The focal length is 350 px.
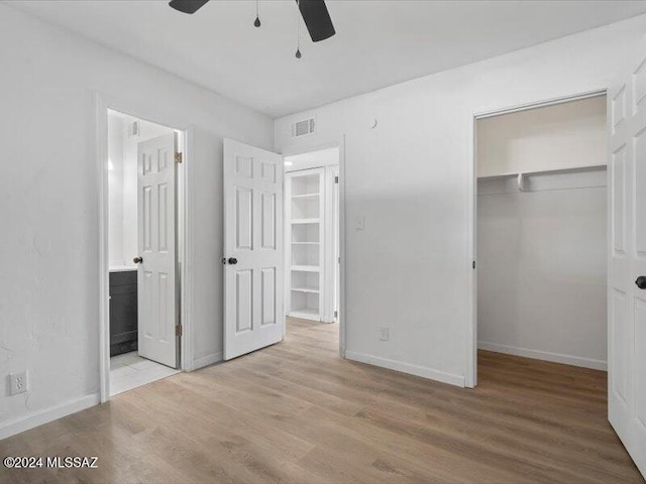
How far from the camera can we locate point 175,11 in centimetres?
217

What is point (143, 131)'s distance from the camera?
3.79 m

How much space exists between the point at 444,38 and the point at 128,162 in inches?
140

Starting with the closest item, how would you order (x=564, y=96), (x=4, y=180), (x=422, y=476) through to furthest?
(x=422, y=476) → (x=4, y=180) → (x=564, y=96)

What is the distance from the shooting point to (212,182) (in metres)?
3.35

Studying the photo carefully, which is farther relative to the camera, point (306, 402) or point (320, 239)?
point (320, 239)

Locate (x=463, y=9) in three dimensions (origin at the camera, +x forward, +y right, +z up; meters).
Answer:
(2.15, 0.86, 1.41)

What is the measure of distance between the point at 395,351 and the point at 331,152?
2583 mm

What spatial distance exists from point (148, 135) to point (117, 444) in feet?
9.67

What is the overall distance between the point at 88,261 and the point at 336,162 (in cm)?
332

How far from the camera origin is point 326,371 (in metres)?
3.13

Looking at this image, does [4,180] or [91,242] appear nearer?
[4,180]

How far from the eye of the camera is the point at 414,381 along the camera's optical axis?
2.92m

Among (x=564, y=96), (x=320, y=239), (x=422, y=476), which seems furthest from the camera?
(x=320, y=239)

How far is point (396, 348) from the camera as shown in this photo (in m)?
3.18

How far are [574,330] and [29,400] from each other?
432 cm

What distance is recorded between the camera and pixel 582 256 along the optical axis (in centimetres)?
330

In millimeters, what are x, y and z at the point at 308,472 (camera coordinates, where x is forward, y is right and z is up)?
(1771, -73, -1155)

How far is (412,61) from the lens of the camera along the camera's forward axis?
2.77 meters

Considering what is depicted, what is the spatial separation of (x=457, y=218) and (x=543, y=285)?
1397 mm

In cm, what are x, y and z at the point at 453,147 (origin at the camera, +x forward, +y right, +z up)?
(288, 106, 77)

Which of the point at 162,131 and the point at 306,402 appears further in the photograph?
the point at 162,131

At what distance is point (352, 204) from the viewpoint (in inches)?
136
